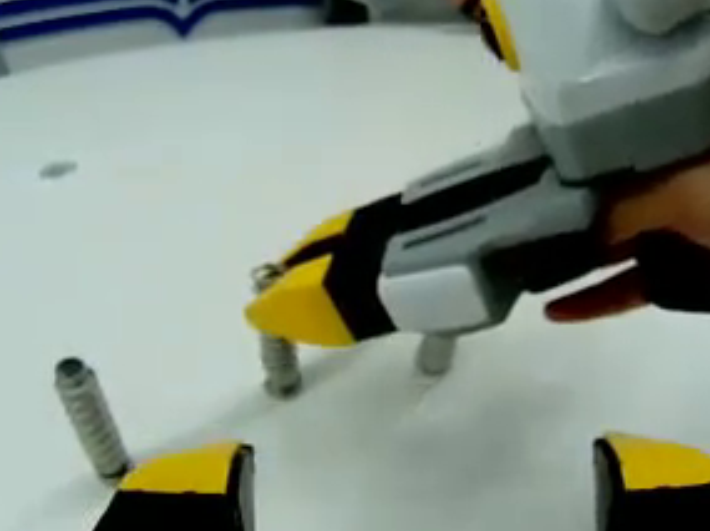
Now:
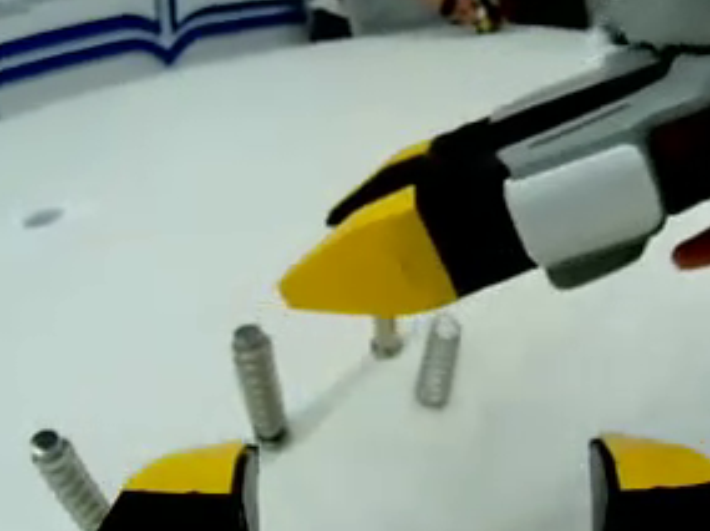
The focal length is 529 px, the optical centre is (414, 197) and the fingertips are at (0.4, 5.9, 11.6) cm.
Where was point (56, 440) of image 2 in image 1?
[80, 368]
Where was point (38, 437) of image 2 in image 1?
[62, 364]
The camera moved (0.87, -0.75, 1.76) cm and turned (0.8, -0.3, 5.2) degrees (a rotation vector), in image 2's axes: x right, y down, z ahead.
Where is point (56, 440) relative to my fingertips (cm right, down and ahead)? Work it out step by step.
Same point in image 1: (80, 368)
Lens distortion: too large to triangulate
Estimated depth ≈ 12.6 cm
Right of the camera ≈ -11.4 cm
Down from the camera ≈ 7.7 cm
Offset = (right, down, depth) - fingertips = (-11.4, 7.7, 12.6) - (0.4, 5.9, 11.6) = (-11.8, 1.8, 1.0) cm
Between the fingers? no
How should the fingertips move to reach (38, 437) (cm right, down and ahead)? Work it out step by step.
Same point in image 1: (62, 364)
Lens distortion: too large to triangulate
Estimated depth ≈ 12.4 cm
Right of the camera ≈ -12.0 cm
Down from the camera ≈ 7.7 cm
Offset = (right, down, depth) - fingertips = (-12.0, 7.7, 12.4) - (0.4, 5.9, 11.6) = (-12.4, 1.8, 0.8) cm
Between the fingers? no
